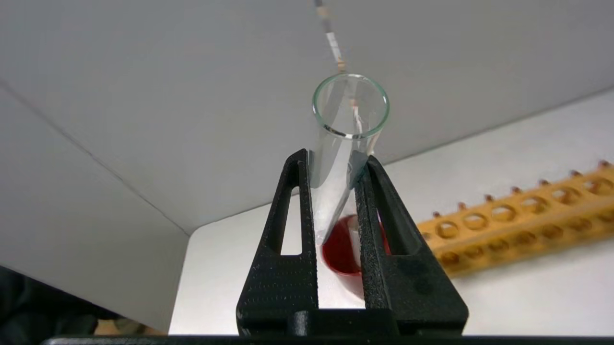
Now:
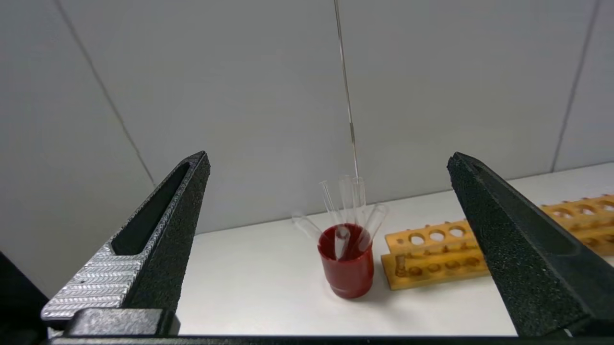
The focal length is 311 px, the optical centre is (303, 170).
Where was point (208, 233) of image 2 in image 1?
[213, 223]
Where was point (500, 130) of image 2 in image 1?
[558, 40]
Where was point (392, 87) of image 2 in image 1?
[391, 13]
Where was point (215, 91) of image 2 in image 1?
[156, 73]
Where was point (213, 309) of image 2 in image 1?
[224, 321]
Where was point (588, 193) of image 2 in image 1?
out of view
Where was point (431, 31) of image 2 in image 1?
out of view
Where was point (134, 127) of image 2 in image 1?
[82, 134]
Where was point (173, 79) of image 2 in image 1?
[98, 69]
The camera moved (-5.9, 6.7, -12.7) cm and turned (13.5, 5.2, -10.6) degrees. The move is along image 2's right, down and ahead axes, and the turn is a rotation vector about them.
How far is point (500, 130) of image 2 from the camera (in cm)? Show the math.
In image 1: (558, 40)
Lens distortion: small
Without the rotation = (558, 40) rotated by (-13.5, -5.2, 10.6) degrees = (514, 165)
Shift in y = 165 - 130 = 35 px
Pixels from centre = 165 - 170 = -5 px
Depth = (focal length * move down - pixels from centre * move ahead) / shift = (311 * 6.7 - (-5) * (-12.7)) / 35 = (2083.7 - 63.5) / 35 = 2020.2 / 35 = 57.7 cm
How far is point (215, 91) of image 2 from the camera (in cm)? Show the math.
In image 1: (156, 73)
Lens distortion: small
Without the rotation = (156, 73) rotated by (-13.5, -5.2, 10.6) degrees = (143, 119)
Shift in x = 143 - 215 = -72 px
Pixels from centre = 143 - 303 = -160 px
Depth = (focal length * move right - pixels from centre * move ahead) / shift = (311 * (-5.9) - (-160) * (-12.7)) / (-72) = (-1834.9 - 2032) / (-72) = -3866.9 / (-72) = 53.7 cm
